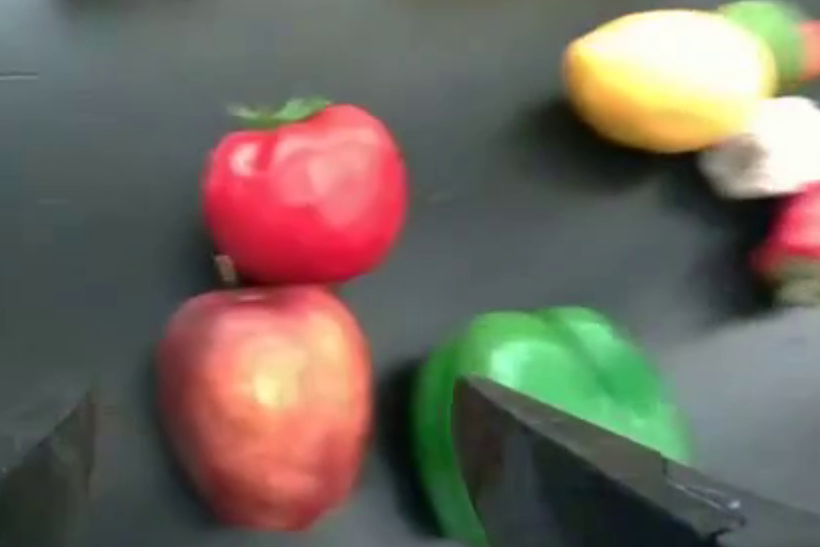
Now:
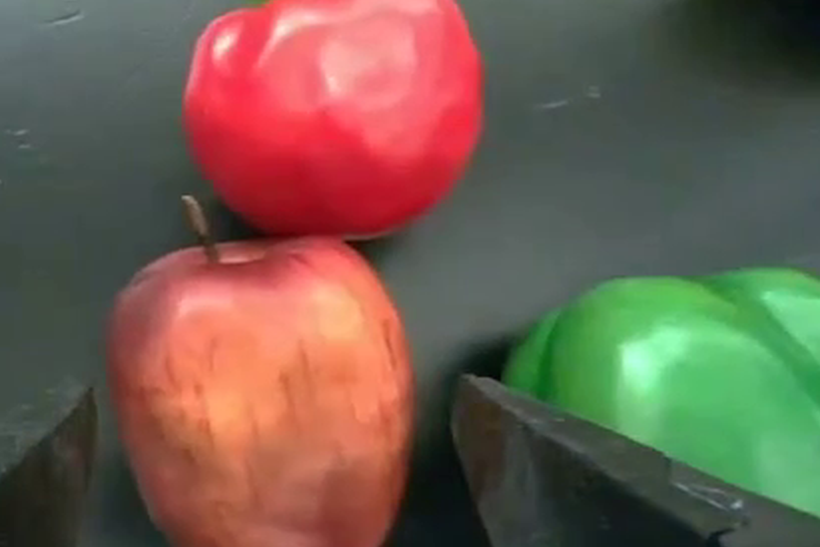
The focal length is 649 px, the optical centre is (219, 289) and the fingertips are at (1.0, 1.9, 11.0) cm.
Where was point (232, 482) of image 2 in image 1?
[268, 442]
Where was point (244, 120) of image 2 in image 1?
[256, 207]
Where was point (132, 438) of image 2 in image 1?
[194, 412]
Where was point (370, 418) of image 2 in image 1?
[351, 402]
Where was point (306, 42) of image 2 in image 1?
[301, 160]
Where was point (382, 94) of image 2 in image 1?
[348, 195]
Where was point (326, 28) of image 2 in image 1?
[313, 151]
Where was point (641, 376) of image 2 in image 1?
[504, 371]
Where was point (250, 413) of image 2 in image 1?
[278, 396]
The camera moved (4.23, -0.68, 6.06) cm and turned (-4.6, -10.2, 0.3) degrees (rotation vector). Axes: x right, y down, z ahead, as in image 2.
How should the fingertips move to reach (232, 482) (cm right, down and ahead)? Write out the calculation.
Match in image 1: (268, 442)
Lens distortion: small
With the camera's turn undone = (268, 442) rotated by (4.6, 10.2, -0.3) degrees = (386, 391)
Parallax in x = 386 - 232 = 154 px
Pixels from centre = 386 - 219 = 167 px
Depth = (focal length · move right - pixels from centre · move ahead) / parallax = (649 · 4.23 - 167 · 6.06) / 154 = (2745.27 - 1012.02) / 154 = 1733.25 / 154 = 11.3 cm
Right of the camera = (x - centre x) · depth / focal length = (232 - 219) · 11.3 / 649 = 0.2 cm
Down from the camera = (y - centre y) · depth / focal length = (482 - 289) · 11.3 / 649 = 3.4 cm
Offset = (right, down, depth) - fingertips = (0.2, 3.4, 11.3) - (1.0, 1.9, 11.0) = (-0.8, 1.5, 0.3) cm
If I closed now, would that point be between the fingertips? maybe
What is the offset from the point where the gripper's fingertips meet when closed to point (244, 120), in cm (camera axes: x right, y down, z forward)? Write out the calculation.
Match in image 1: (256, 207)
Lens distortion: small
With the camera's turn undone = (256, 207) rotated by (4.6, 10.2, -0.3) degrees = (375, 150)
Parallax in x = 375 - 244 = 131 px
Pixels from centre = 375 - 219 = 156 px
Depth = (focal length · move right - pixels from centre · move ahead) / parallax = (649 · 4.23 - 156 · 6.06) / 131 = (2745.27 - 945.36) / 131 = 1799.91 / 131 = 13.7 cm
Right of the camera = (x - centre x) · depth / focal length = (244 - 219) · 13.7 / 649 = 0.5 cm
Down from the camera = (y - centre y) · depth / focal length = (120 - 289) · 13.7 / 649 = -3.6 cm
Offset = (right, down, depth) - fingertips = (0.5, -3.6, 13.7) - (1.0, 1.9, 11.0) = (-0.5, -5.5, 2.7) cm
If I closed now, would that point be between the fingertips? no
